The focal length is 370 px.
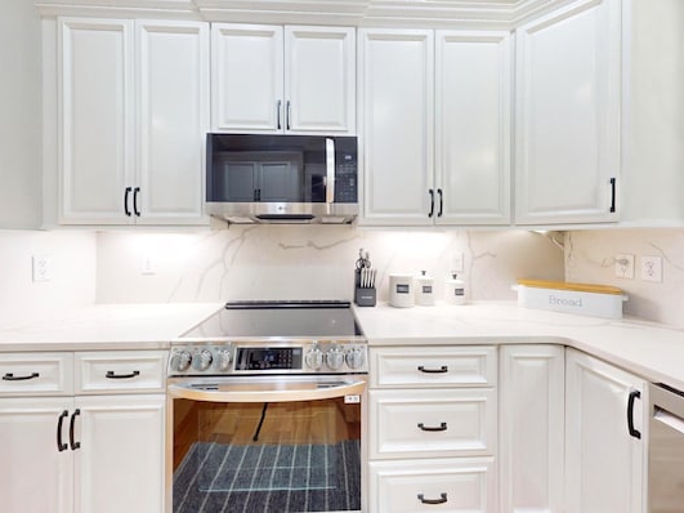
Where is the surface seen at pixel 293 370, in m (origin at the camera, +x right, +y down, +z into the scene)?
(-0.19, 0.45, 1.43)

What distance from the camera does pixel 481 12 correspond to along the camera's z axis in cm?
185

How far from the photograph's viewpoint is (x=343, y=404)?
1436 millimetres

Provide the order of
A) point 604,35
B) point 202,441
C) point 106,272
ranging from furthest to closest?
point 106,272 → point 604,35 → point 202,441

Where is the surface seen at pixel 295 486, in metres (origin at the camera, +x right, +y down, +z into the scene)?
(-0.18, 0.90, 1.42)

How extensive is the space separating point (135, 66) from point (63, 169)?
0.60 m

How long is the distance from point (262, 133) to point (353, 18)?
71cm

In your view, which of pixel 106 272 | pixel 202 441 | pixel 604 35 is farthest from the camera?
pixel 106 272

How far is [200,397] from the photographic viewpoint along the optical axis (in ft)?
4.44

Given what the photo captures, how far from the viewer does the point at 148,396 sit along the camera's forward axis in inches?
54.6

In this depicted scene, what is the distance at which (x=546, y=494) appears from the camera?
1528mm

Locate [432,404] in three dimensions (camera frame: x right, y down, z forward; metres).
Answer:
(0.36, 0.59, 1.50)

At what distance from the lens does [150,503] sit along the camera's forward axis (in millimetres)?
1370

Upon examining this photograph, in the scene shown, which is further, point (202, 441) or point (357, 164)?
point (357, 164)

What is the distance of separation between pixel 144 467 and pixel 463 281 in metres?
1.81

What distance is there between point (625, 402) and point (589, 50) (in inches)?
56.8

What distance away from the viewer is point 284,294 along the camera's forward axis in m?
2.17

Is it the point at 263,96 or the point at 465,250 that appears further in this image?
the point at 465,250

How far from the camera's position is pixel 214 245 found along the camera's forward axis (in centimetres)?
212

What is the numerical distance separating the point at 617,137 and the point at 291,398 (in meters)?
1.71

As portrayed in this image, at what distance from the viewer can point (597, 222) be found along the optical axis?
1671 millimetres

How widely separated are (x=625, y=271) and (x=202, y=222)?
2.10 meters

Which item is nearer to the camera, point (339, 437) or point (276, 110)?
point (339, 437)
